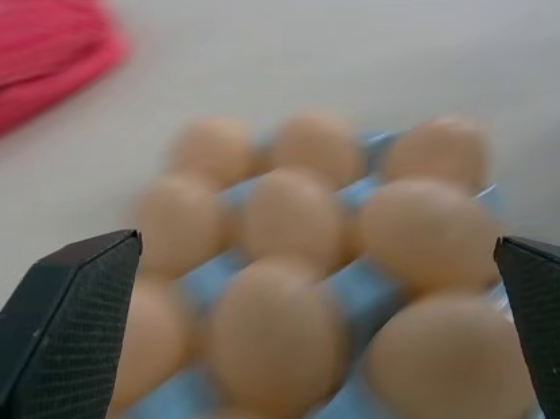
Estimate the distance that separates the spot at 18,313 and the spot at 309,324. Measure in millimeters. 85 millimeters
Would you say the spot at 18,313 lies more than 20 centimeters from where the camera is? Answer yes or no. no
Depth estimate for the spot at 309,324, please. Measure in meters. 0.139 meters
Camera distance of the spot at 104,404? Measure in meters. 0.081 meters
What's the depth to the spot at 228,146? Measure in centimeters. 22.8 centimeters
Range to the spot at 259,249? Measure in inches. 7.0 inches
